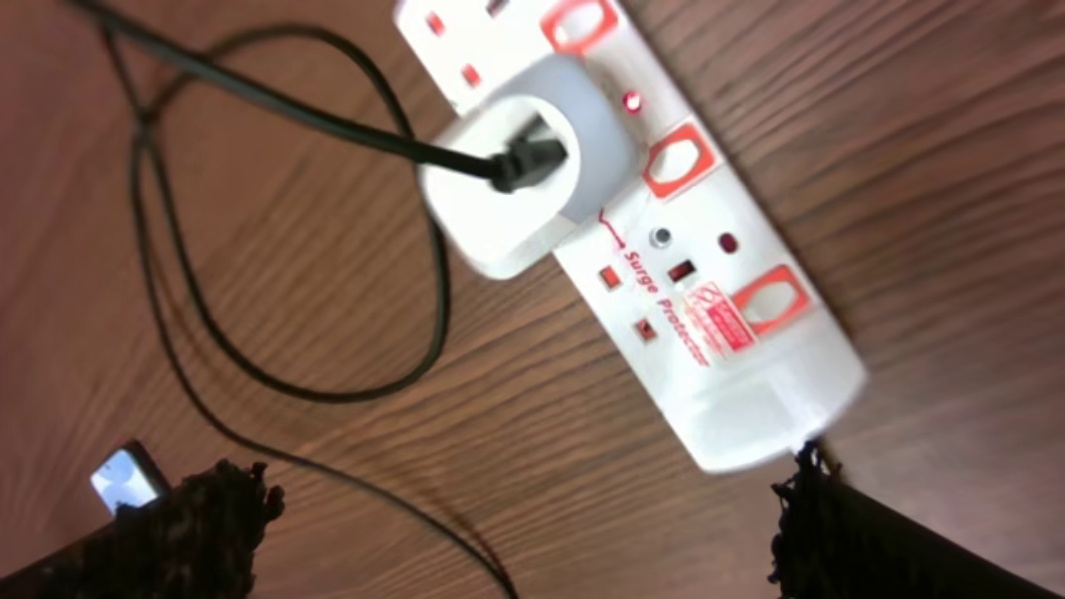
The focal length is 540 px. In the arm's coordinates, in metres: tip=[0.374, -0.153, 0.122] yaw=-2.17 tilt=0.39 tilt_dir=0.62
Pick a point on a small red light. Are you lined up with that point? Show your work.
Small red light: pixel (638, 105)
Spot straight below the gripper: (639, 315)
Error right in the image ~ -0.006 m
Error up in the image ~ 0.069 m
Image right, in the arm's axes = (cos(yaw), sin(yaw)) = (cos(-2.17), sin(-2.17)) = (-0.564, -0.826)
Image up, in the arm's axes = (-sin(yaw), cos(yaw)) = (0.826, -0.564)
Move = error right * image right + error up * image up = -0.006 * (-0.564, -0.826) + 0.069 * (0.826, -0.564) = (0.060, -0.034) m
New position = tip + move = (0.374, -0.153) + (0.060, -0.034) = (0.434, -0.187) m
Length of the move = sqrt(0.060**2 + (-0.034)**2) = 0.069 m
Lined up (within 0.02 m)? 0.069 >= 0.02, so no
